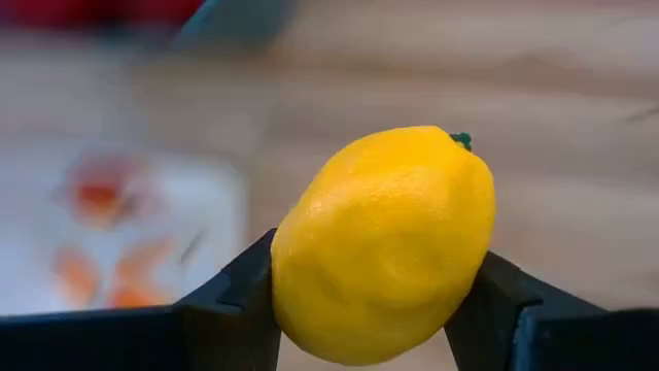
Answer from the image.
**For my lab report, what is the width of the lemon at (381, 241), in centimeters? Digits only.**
5.8

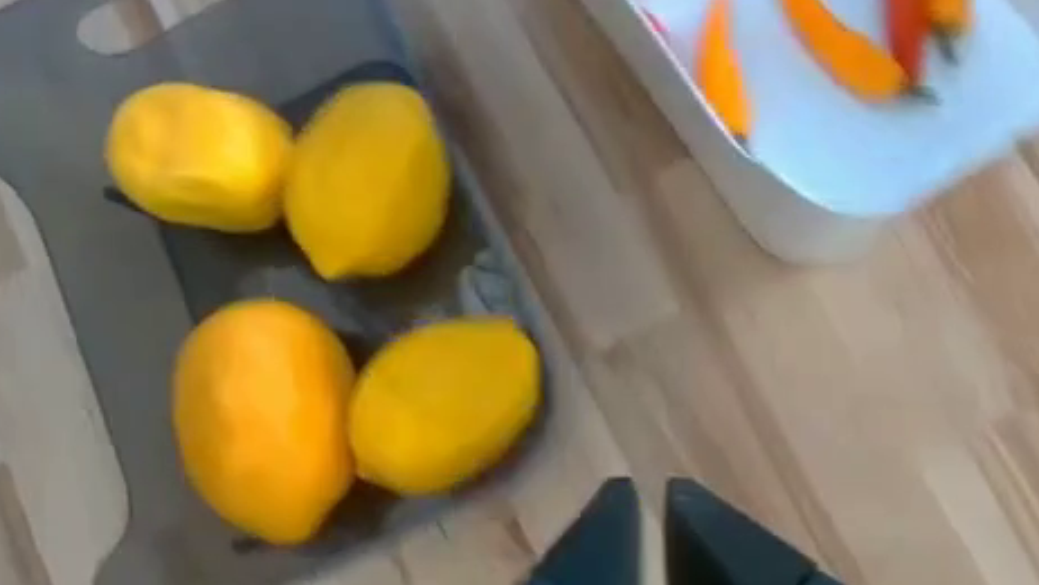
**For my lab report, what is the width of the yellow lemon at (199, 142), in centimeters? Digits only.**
6.0

